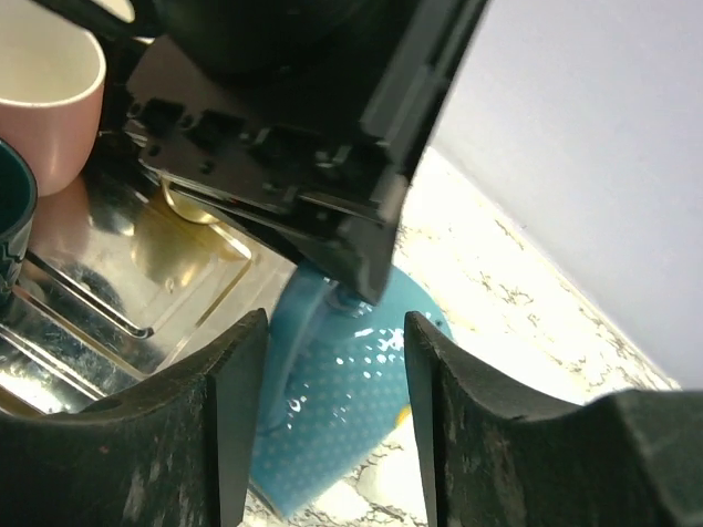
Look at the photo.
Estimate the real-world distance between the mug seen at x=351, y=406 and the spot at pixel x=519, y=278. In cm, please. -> 45.2 centimeters
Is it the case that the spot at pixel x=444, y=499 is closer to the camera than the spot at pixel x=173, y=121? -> yes
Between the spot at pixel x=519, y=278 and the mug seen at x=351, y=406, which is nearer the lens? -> the mug seen at x=351, y=406
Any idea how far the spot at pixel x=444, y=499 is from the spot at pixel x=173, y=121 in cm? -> 10.5 centimeters
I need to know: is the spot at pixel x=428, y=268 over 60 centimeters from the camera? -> no
